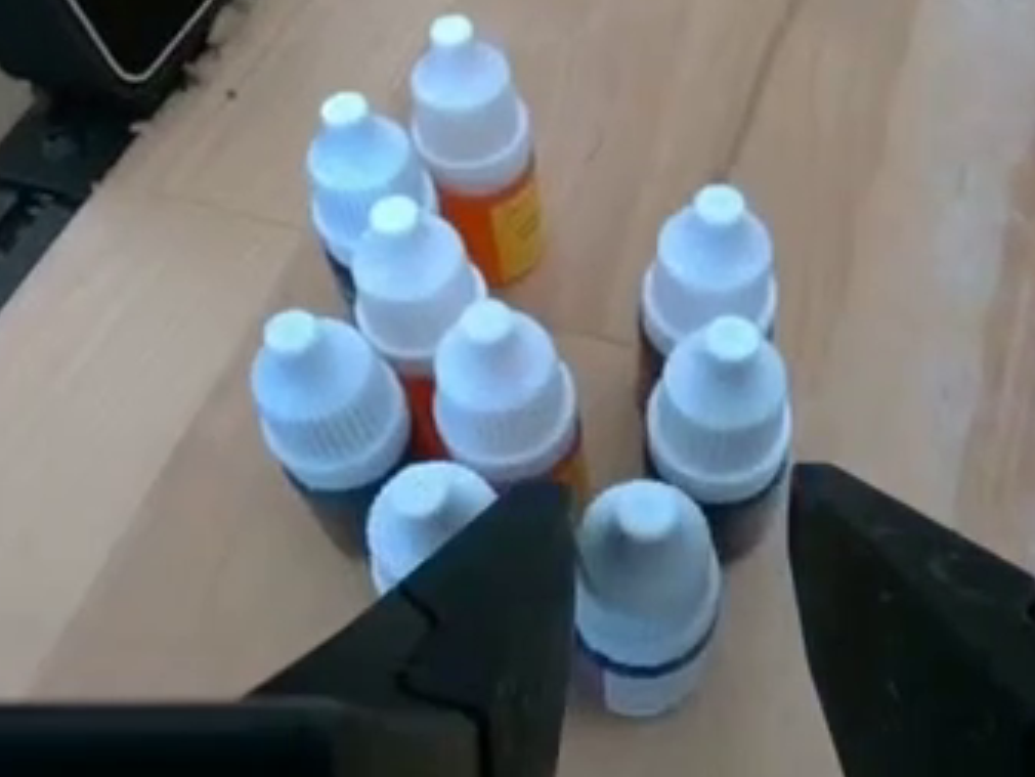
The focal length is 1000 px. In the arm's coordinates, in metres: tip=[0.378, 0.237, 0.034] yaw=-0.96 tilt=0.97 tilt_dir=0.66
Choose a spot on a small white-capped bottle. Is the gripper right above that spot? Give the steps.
Small white-capped bottle: pixel (717, 413)
Spot straight below the gripper: (684, 502)
Offset right in the picture ≈ 0.004 m
Offset up in the picture ≈ 0.011 m
Picture right, in the arm's axes = (cos(yaw), sin(yaw)) = (cos(-0.96), sin(-0.96)) = (0.574, -0.819)
Picture up, in the arm's axes = (-sin(yaw), cos(yaw)) = (0.819, 0.574)
Move = offset right * picture right + offset up * picture up = 0.004 * (0.574, -0.819) + 0.011 * (0.819, 0.574) = (0.011, 0.003) m
New position = tip + move = (0.378, 0.237) + (0.011, 0.003) = (0.389, 0.240) m
Distance to move = sqrt(0.011^2 + 0.003^2) = 0.011 m
Lined up (within 0.02 m)? 0.011 < 0.02, so yes
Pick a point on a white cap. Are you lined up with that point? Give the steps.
White cap: pixel (333, 419)
Spot straight below the gripper: (684, 502)
Offset right in the picture ≈ -0.041 m
Offset up in the picture ≈ 0.011 m
Picture right, in the arm's axes = (cos(yaw), sin(yaw)) = (cos(-0.96), sin(-0.96)) = (0.574, -0.819)
Picture up, in the arm's axes = (-sin(yaw), cos(yaw)) = (0.819, 0.574)
Move = offset right * picture right + offset up * picture up = -0.041 * (0.574, -0.819) + 0.011 * (0.819, 0.574) = (-0.015, 0.040) m
New position = tip + move = (0.378, 0.237) + (-0.015, 0.040) = (0.363, 0.277) m
Distance to move = sqrt((-0.015)^2 + 0.040^2) = 0.043 m
Lined up (within 0.02 m)? 0.043 >= 0.02, so no
